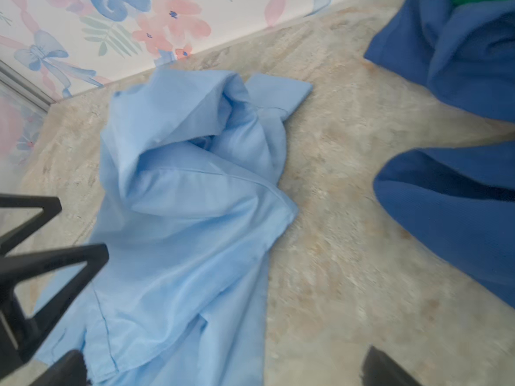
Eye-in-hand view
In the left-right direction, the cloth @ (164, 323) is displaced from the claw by 2.4 inches left.
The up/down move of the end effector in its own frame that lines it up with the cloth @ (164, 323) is 5.9 inches down.
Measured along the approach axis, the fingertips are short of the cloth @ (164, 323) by 5.8 inches.
